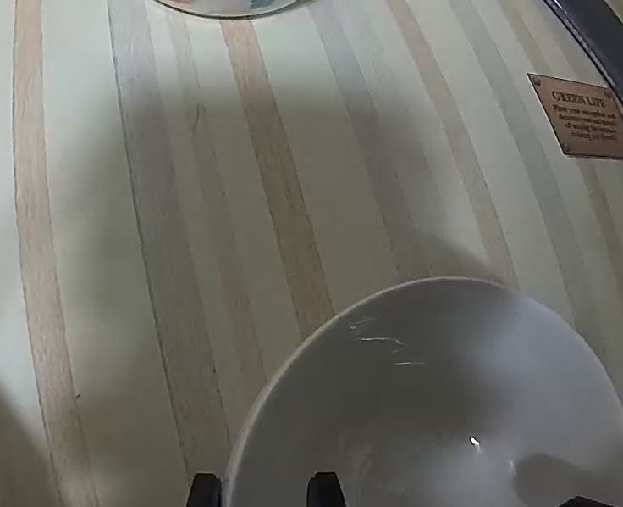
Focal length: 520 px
Between pixel <562, 147> and pixel <397, 423>, the greater distance from the camera belongs to pixel <562, 147>.
The camera sees pixel <75, 205> at a depth of 6.1 inches.
The camera sees pixel <515, 498> at a depth of 5.2 inches.
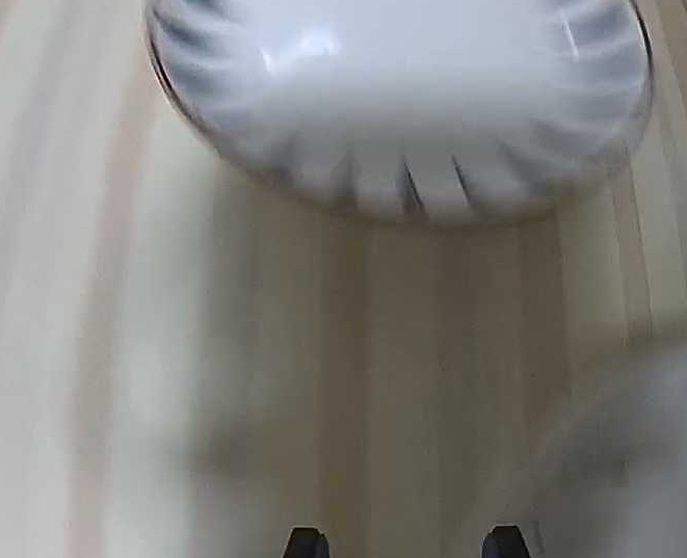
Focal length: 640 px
Between pixel <168, 202> and pixel <354, 508>, the greater distance from the camera belongs to pixel <168, 202>.
The camera sees pixel <441, 496> at a depth of 7.0 inches.
The camera sees pixel <531, 152> at a depth of 8.5 inches.
